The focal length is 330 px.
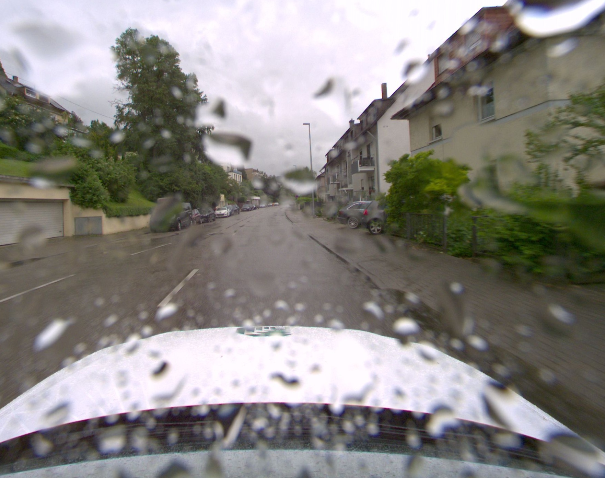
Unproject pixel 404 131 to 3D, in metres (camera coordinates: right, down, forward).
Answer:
(7.65, -8.15, 26.01)

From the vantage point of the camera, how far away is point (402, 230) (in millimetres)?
11831

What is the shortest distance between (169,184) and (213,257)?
24.4m

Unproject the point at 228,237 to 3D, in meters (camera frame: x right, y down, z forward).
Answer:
(-3.93, -0.10, 16.94)

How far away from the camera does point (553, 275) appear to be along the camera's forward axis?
20.9 feet

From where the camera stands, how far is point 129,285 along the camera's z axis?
6486 mm

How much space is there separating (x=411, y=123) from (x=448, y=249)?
1248 cm

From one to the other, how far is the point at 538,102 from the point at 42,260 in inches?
682

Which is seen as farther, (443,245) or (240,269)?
(443,245)

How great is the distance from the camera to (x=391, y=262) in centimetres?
865

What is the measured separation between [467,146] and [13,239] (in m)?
21.0

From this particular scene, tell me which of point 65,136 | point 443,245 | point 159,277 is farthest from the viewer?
point 65,136

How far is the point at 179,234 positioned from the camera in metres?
20.3

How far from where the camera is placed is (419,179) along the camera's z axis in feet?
35.3

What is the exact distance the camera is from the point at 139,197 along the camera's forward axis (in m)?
31.9

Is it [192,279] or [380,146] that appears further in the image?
[380,146]

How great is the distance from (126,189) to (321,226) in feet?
49.9

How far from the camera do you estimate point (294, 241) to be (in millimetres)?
14423

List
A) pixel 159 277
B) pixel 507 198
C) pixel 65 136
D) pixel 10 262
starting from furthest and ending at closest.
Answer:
pixel 65 136 → pixel 10 262 → pixel 159 277 → pixel 507 198

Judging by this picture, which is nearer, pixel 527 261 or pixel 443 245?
pixel 527 261

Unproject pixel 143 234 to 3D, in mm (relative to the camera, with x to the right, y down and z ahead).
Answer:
(-10480, -228, 20785)

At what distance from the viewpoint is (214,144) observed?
71360 millimetres

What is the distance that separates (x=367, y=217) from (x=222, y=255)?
6.82 meters
